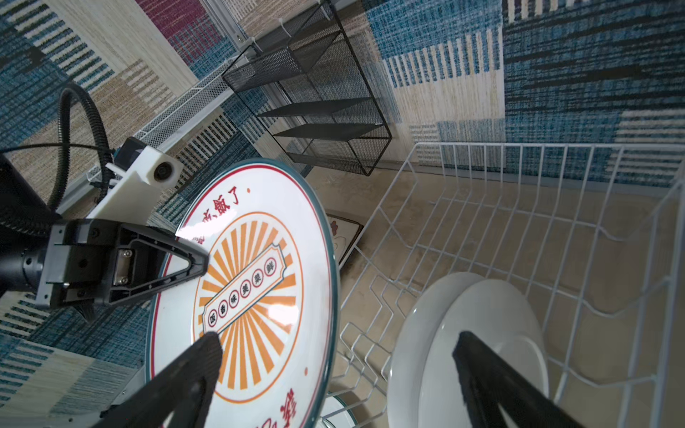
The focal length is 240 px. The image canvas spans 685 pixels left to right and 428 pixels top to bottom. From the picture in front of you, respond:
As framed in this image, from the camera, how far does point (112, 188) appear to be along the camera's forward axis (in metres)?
0.22

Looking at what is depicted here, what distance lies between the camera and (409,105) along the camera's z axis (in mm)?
540

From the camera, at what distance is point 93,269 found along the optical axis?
19.8 centimetres

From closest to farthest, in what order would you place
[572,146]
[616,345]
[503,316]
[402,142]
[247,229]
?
1. [247,229]
2. [503,316]
3. [616,345]
4. [572,146]
5. [402,142]

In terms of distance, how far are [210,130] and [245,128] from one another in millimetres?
106

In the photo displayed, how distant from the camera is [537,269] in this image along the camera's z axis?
360mm

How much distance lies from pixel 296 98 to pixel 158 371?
71.9cm

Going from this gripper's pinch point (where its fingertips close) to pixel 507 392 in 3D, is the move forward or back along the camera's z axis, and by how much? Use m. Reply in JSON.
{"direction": "back", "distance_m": 0.028}

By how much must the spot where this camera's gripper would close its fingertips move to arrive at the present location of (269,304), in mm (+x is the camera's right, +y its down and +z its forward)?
(-46, 9, 69)

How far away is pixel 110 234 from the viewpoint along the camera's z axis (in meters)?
0.20

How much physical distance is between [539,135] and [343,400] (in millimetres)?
532

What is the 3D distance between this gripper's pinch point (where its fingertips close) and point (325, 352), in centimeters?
2.8

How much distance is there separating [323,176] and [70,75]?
0.62m

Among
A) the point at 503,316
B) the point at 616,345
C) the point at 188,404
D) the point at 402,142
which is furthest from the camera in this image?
the point at 402,142

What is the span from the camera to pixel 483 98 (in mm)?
433

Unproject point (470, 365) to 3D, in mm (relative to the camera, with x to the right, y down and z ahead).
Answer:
(46, 50, 84)

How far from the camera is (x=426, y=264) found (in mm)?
450

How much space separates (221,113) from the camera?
0.72 meters

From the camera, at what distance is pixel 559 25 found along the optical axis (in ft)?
1.02

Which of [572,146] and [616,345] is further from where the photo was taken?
[572,146]

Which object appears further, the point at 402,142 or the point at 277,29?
the point at 402,142

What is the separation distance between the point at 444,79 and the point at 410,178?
221 mm

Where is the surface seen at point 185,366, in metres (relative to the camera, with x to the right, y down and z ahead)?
(-0.048, 0.045, 0.075)

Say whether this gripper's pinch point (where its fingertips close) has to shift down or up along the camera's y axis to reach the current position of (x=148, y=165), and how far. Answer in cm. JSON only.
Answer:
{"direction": "up", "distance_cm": 9.1}

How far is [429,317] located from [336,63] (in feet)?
1.82

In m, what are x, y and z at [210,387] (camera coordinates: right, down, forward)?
(-0.047, 0.060, 0.088)
